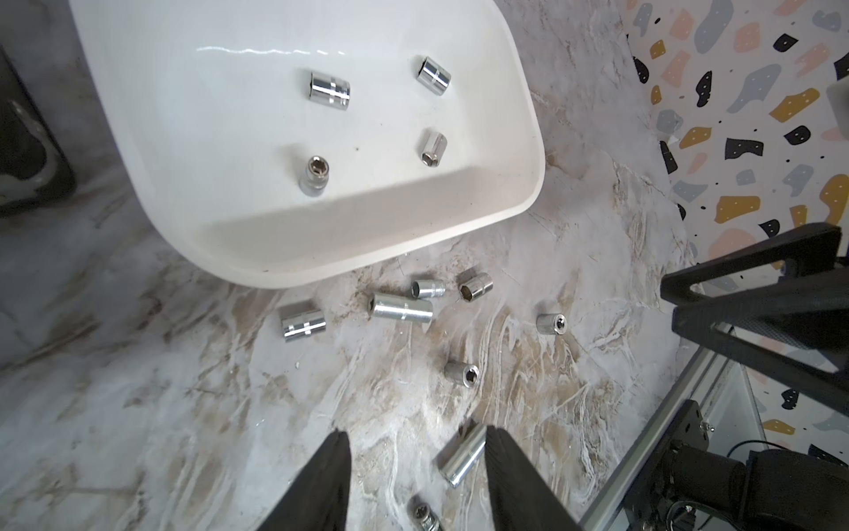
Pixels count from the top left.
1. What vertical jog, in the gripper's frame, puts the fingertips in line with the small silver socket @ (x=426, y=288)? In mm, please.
24mm down
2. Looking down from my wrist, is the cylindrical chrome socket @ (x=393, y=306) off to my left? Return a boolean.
true
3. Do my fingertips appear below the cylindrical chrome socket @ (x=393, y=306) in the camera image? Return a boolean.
true
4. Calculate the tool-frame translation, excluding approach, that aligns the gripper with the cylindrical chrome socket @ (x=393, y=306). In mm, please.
19mm left, 27mm down
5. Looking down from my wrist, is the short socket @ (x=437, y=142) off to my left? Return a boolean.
false
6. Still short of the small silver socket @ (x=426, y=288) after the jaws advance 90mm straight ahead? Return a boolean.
true
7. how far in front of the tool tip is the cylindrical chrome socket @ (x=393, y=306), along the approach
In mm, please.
119mm
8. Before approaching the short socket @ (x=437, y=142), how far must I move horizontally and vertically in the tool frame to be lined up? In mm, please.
15mm right, 69mm up
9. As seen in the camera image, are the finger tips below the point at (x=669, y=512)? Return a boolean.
false
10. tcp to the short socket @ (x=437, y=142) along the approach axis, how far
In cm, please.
20.1cm
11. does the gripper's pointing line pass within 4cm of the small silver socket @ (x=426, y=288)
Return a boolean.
true
